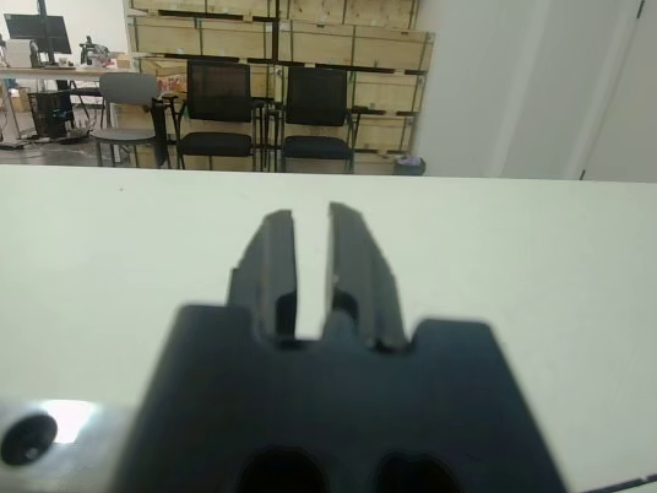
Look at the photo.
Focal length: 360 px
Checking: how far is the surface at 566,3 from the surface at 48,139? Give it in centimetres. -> approximately 386.7 cm
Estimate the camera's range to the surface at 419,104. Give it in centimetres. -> approximately 248.8 cm
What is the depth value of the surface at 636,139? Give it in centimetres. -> approximately 166.4 cm
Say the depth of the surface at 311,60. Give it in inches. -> approximately 90.9 in
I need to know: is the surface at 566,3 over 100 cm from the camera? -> yes
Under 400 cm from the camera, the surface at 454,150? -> yes
